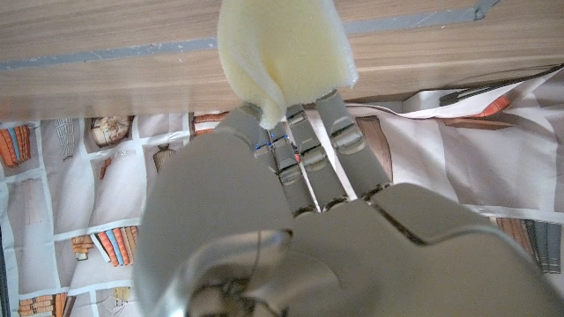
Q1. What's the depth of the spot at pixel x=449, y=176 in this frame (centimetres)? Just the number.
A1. 36.6

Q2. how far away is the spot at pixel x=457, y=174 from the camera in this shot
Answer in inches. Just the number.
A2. 14.5

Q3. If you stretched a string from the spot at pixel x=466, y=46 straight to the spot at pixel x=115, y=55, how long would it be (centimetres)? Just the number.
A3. 43.6

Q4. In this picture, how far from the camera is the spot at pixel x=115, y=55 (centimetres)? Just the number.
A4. 25.0

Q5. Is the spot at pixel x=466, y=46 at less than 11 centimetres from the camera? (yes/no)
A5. No

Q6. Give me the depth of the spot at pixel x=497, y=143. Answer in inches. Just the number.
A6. 14.9

